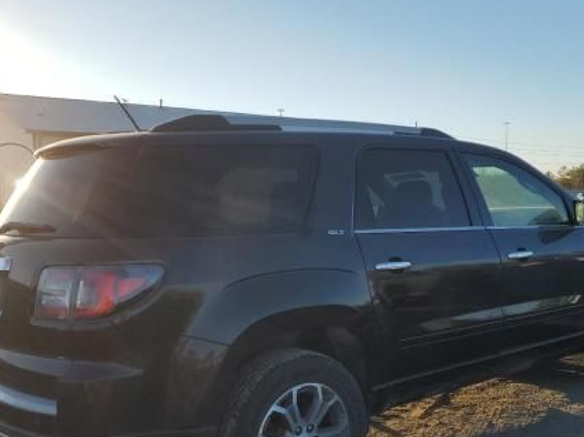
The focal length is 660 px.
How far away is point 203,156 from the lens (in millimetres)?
2989

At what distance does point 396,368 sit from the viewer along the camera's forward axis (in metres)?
3.39

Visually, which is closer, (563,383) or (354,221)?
(354,221)

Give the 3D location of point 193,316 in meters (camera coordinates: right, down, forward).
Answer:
(-0.40, 0.40, 2.65)

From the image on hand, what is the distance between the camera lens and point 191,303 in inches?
105

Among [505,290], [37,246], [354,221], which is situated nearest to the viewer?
[37,246]

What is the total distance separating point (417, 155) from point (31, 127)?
25.4 m

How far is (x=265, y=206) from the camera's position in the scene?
10.1 feet

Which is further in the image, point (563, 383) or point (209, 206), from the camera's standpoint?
point (563, 383)

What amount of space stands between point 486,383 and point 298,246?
2.76 m

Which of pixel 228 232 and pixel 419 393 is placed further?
pixel 419 393

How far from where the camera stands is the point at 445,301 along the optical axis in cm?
353

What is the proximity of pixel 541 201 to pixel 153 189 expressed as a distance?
2.83m

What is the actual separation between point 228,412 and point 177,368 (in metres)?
0.33

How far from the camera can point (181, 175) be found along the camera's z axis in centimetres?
291

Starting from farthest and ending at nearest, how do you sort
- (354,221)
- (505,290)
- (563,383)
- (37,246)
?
1. (563,383)
2. (505,290)
3. (354,221)
4. (37,246)

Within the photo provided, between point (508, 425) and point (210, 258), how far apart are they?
255 cm

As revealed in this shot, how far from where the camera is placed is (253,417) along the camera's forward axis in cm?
280

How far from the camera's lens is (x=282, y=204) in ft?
10.3

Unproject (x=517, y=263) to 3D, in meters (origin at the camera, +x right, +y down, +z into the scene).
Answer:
(1.37, 0.28, 3.99)

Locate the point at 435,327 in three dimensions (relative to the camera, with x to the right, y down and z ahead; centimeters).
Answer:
(77, 59, 350)

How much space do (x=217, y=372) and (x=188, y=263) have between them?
470 millimetres

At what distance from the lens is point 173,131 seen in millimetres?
3071
